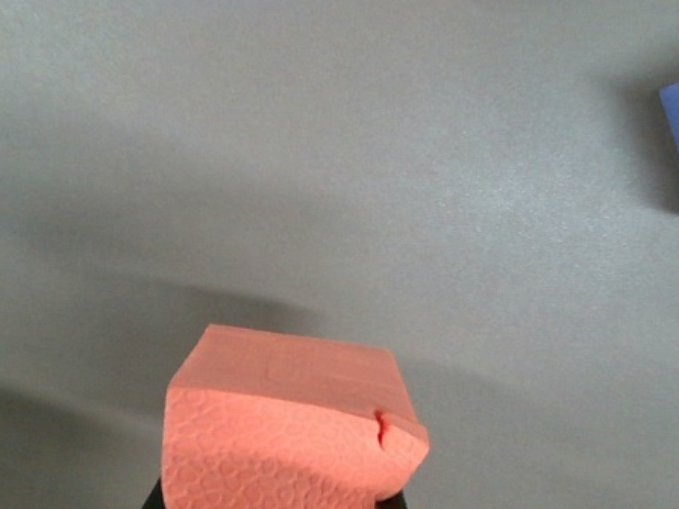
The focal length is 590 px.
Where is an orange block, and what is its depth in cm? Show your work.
Pixel: (291, 429)
Endpoints: (163, 469), (390, 495)
Span in the image = sqrt((390 - 163)^2 + (495 - 469)^2) = 228 px
True span: about 5.3 cm
Distance = focal length * true span / span in the image = 590 * 5.3 / 228 = 13.7 cm
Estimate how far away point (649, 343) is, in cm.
25.8
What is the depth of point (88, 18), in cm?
24.3
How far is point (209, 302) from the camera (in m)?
0.260
